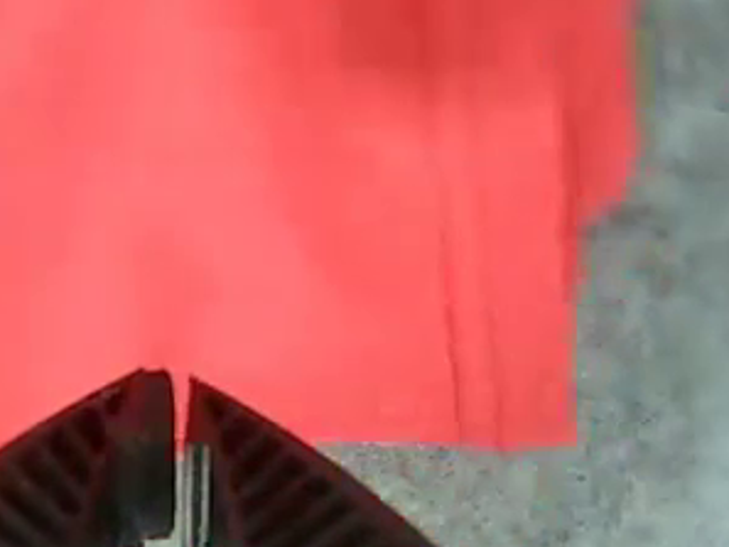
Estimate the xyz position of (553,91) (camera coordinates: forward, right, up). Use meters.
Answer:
(0.177, 0.030, 0.029)

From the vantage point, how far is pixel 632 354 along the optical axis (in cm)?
21.1

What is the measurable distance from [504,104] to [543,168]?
1.5 centimetres

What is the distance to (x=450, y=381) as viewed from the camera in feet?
0.685

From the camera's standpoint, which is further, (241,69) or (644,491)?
(644,491)

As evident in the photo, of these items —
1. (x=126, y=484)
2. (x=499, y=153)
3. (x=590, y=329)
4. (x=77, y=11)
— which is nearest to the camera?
(x=126, y=484)

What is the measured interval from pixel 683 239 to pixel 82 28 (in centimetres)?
10.8

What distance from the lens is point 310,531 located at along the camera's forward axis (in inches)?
4.11

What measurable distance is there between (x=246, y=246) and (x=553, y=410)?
0.239 ft

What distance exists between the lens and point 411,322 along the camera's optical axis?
0.195 meters

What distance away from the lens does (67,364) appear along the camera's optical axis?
0.634 feet

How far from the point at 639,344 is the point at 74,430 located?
12.3cm

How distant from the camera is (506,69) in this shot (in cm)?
17.3

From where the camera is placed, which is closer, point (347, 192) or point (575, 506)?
point (347, 192)

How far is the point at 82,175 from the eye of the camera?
175mm

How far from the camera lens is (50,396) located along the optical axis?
7.76 inches

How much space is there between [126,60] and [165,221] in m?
0.028

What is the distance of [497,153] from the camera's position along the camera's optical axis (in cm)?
18.1

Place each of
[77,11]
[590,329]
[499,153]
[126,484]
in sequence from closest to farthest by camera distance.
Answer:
[126,484] < [77,11] < [499,153] < [590,329]

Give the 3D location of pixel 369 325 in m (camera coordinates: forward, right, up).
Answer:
(0.192, 0.001, -0.009)

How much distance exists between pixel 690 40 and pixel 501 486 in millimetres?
97

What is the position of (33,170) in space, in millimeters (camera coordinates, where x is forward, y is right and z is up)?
(174, -53, 17)

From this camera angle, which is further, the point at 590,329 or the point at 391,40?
the point at 590,329
